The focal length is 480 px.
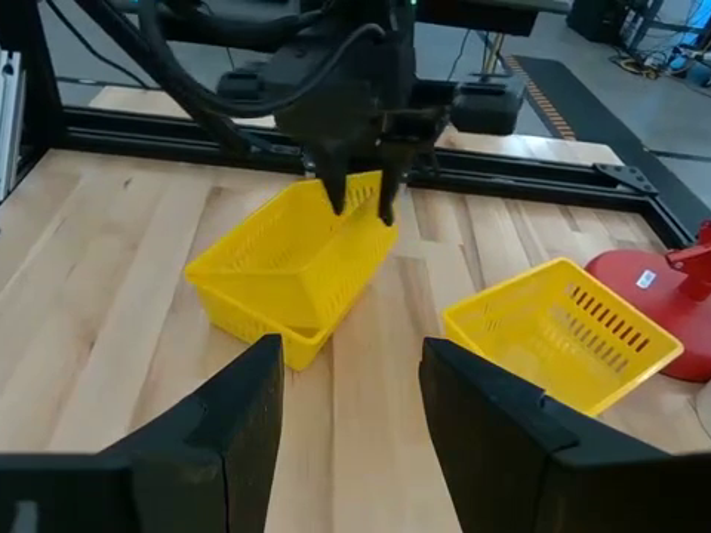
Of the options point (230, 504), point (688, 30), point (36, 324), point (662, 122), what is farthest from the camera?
point (688, 30)

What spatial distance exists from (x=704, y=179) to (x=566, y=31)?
2.561m

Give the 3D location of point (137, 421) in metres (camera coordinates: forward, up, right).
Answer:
(0.310, -0.105, -0.148)

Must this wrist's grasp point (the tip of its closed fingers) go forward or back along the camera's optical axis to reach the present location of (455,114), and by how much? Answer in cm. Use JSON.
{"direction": "forward", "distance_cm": 15.3}

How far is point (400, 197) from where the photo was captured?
56.9 centimetres

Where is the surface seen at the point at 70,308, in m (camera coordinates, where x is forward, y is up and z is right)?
(0.369, -0.034, -0.232)

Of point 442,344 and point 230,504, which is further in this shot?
point 442,344

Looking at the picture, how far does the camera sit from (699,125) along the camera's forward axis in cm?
333.4

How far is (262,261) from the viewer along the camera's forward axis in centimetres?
40.4

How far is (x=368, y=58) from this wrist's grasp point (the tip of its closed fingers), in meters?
0.186

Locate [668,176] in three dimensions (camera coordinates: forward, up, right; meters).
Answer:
(2.690, 0.476, 1.655)

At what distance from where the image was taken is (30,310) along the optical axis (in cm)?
36.0

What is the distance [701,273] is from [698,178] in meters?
2.781

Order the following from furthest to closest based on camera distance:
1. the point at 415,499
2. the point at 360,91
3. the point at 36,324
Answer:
the point at 36,324 → the point at 415,499 → the point at 360,91

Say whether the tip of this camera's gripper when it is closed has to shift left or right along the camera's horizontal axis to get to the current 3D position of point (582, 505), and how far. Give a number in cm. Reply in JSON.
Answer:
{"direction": "right", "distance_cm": 2.6}

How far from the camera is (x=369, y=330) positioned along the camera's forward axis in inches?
16.11

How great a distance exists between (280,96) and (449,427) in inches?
7.22

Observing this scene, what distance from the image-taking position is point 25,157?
50.2 cm

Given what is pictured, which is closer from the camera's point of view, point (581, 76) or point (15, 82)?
point (15, 82)

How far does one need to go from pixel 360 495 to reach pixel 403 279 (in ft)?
0.698

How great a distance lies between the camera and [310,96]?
230 mm

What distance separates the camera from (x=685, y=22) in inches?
164.94

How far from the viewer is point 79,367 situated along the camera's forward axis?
0.331 meters

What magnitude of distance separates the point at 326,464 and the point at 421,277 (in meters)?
0.213

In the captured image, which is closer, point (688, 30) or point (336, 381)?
point (336, 381)

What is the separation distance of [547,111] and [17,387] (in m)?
3.306

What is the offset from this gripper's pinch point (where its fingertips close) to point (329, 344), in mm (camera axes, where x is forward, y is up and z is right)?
(281, -44, -22)
